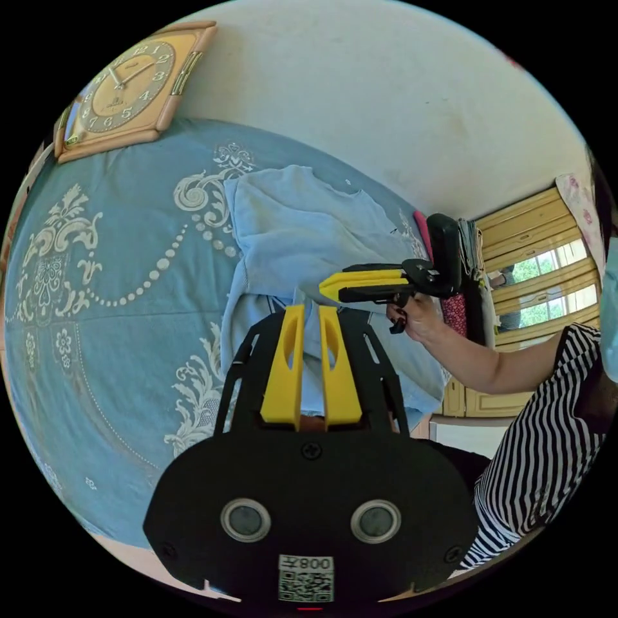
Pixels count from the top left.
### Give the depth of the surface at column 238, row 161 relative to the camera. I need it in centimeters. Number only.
32

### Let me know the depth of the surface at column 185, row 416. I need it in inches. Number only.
8

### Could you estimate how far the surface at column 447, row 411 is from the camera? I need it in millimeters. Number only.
1727

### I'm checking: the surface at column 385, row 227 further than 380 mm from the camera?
yes

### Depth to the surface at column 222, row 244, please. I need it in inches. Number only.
11

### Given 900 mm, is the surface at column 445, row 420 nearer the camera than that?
no

